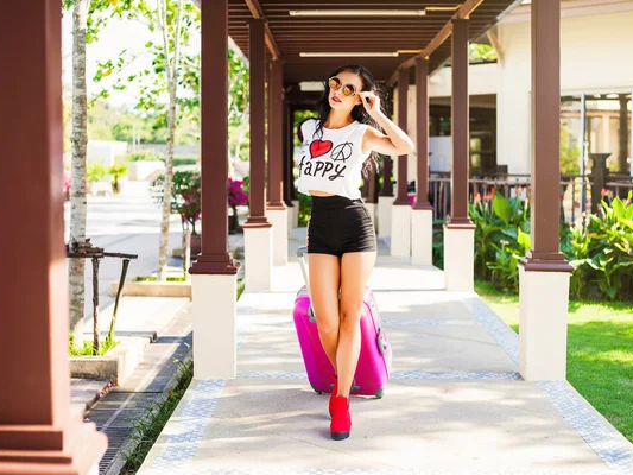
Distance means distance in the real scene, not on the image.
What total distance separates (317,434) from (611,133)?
1268 centimetres

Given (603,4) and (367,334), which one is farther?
(603,4)

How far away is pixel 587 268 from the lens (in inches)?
384

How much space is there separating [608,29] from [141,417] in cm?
1243

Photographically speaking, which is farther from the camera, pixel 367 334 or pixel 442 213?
pixel 442 213

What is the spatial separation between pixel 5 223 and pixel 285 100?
54.4ft

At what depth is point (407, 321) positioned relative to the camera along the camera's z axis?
8.11 m

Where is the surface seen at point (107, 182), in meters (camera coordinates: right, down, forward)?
(-8.81, -2.33, 39.70)

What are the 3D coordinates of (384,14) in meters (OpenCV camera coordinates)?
(0.70, -2.29, 9.66)

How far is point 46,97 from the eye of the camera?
261cm

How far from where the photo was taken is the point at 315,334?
16.8ft

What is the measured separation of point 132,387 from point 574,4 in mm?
11408

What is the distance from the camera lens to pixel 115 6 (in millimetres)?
10299

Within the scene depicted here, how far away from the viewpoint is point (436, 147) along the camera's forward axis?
22394 mm

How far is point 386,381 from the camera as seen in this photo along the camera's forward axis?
5.45 metres

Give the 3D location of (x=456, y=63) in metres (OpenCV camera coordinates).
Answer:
(1.46, -1.81, 9.78)

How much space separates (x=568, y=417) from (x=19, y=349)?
10.8ft

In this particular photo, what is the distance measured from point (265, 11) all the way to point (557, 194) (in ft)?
15.5

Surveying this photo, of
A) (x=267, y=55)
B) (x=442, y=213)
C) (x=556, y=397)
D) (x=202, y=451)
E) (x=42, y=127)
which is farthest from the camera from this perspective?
(x=442, y=213)

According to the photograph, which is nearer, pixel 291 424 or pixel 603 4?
pixel 291 424

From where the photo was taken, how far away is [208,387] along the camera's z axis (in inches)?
226

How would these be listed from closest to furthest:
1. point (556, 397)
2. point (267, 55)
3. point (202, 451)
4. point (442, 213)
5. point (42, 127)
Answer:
1. point (42, 127)
2. point (202, 451)
3. point (556, 397)
4. point (267, 55)
5. point (442, 213)

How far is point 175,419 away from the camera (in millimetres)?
4972
